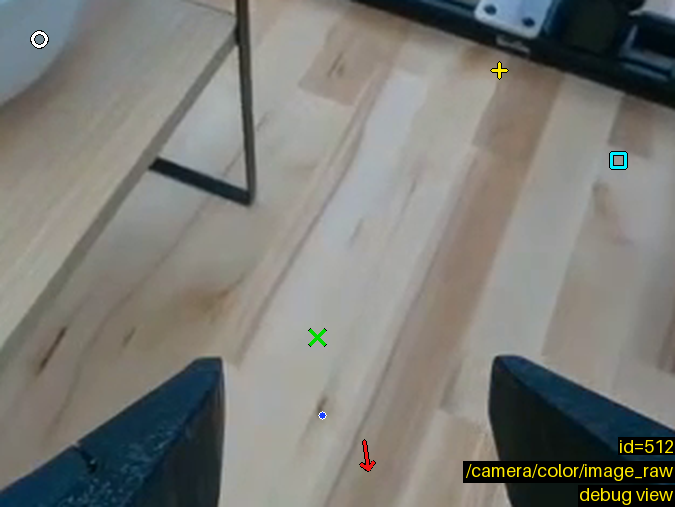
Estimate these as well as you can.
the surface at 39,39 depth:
253 millimetres.
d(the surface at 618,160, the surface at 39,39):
406 millimetres.
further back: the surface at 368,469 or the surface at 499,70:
The surface at 499,70.
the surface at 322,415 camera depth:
395 millimetres.
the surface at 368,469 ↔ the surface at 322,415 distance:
39 millimetres.
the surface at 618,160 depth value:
514 millimetres.
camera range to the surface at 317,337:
421 millimetres.
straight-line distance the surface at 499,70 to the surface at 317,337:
273 millimetres.
